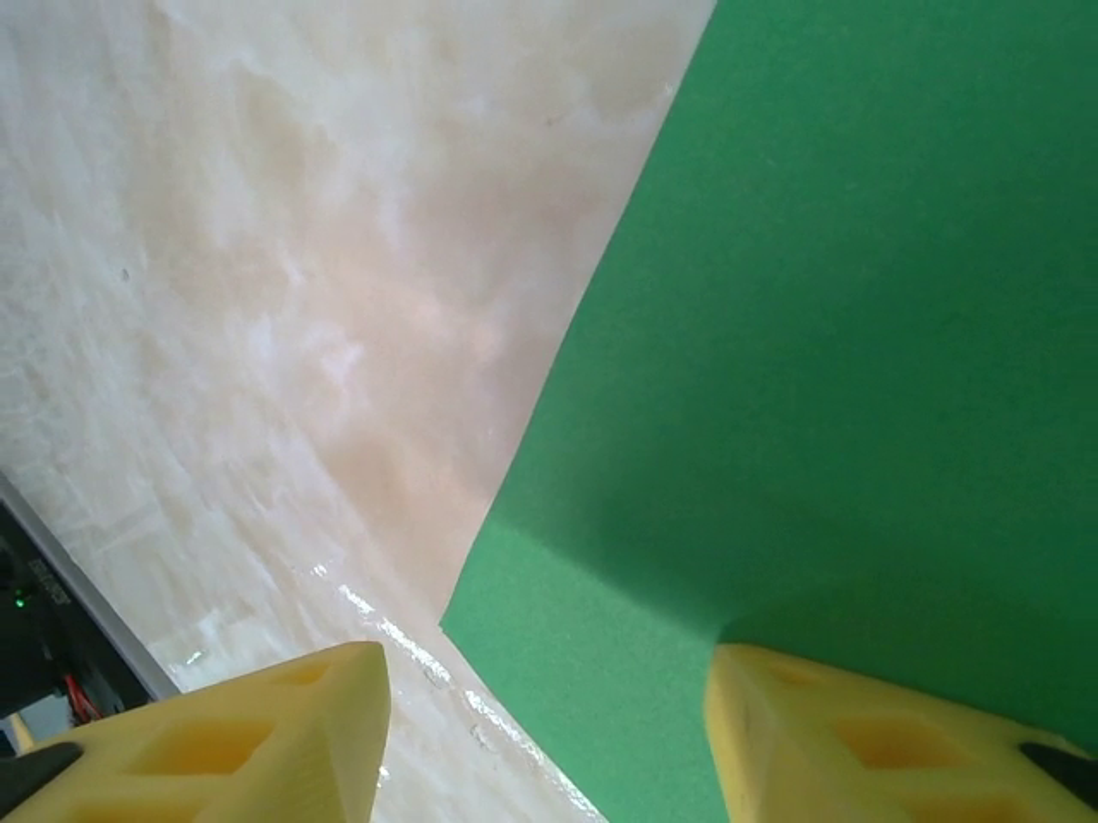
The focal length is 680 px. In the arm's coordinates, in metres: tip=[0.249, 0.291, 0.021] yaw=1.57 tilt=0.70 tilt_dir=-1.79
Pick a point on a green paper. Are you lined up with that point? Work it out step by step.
Green paper: at (810, 441)
Spot straight below the gripper: (604, 631)
Offset right in the image ≈ 0.028 m
Offset up in the image ≈ 0.037 m
Image right, in the arm's axes = (cos(yaw), sin(yaw)) = (cos(1.57), sin(1.57)) = (0.001, 1.000)
Image up, in the arm's axes = (-sin(yaw), cos(yaw)) = (-1.000, 0.001)
Move = offset right * image right + offset up * image up = 0.028 * (0.001, 1.000) + 0.037 * (-1.000, 0.001) = (-0.037, 0.028) m
Goal = tip + move = (0.249, 0.291) + (-0.037, 0.028) = (0.212, 0.319) m
Distance to move = sqrt((-0.037)^2 + 0.028^2) = 0.046 m
Lined up (within 0.02 m)? 0.046 >= 0.02, so no
